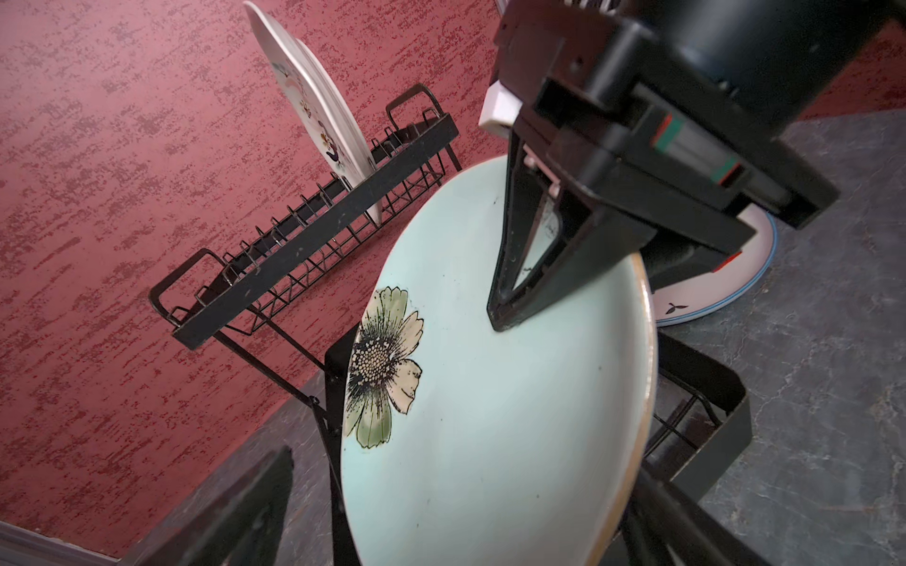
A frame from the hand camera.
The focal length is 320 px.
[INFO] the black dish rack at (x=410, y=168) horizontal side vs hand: left
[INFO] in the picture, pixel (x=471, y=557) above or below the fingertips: below
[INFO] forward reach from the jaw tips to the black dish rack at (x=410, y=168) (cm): 20.4
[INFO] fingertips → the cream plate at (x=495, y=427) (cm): 4.4
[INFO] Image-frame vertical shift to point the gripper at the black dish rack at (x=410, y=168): up
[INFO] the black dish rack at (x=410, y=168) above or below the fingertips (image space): above
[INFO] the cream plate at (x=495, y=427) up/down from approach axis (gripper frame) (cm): down: 2.3
